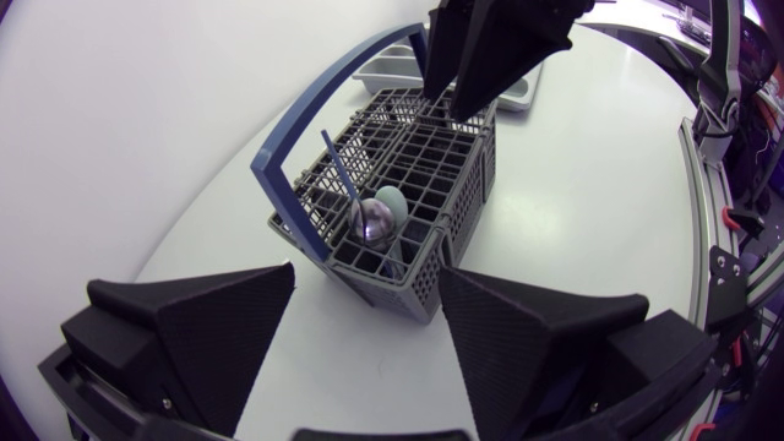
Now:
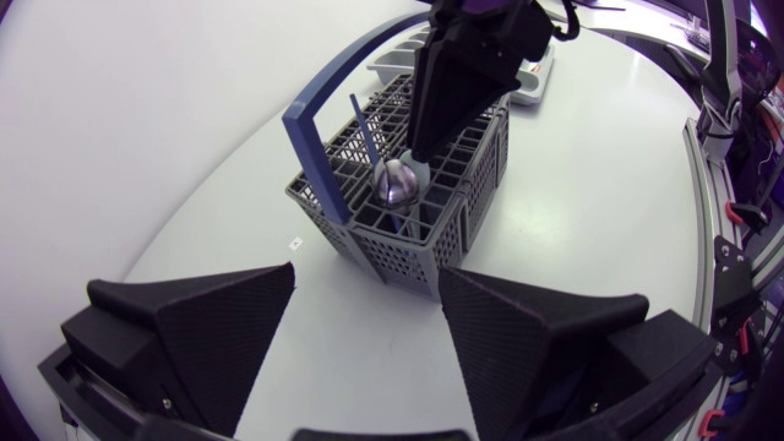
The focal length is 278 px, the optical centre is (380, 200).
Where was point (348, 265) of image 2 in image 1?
[337, 287]
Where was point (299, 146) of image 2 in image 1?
[269, 193]
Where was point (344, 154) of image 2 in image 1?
[323, 184]
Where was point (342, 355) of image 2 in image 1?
[334, 376]
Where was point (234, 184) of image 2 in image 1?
[225, 201]
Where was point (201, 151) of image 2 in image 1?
[191, 168]
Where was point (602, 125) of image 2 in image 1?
[594, 129]
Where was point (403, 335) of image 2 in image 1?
[392, 355]
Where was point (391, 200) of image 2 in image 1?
[369, 237]
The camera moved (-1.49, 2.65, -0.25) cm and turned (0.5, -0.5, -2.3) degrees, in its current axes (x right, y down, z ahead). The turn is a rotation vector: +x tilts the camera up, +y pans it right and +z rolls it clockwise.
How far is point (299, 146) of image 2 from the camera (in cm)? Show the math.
In image 1: (269, 193)
Lens distortion: small
Without the rotation = (269, 193) rotated by (-0.5, 0.5, 2.3) degrees = (272, 191)
Shift in y = 191 - 146 = 45 px
Pixels from centre = 191 - 200 = -9 px
Depth = (focal length * move down - pixels from centre * move ahead) / shift = (278 * 2.65 - (-9) * (-0.25)) / 45 = (736.7 - 2.25) / 45 = 734.45 / 45 = 16.3 cm
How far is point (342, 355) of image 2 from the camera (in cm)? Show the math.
In image 1: (334, 376)
Lens distortion: too large to triangulate
Depth by eye: about 24.8 cm
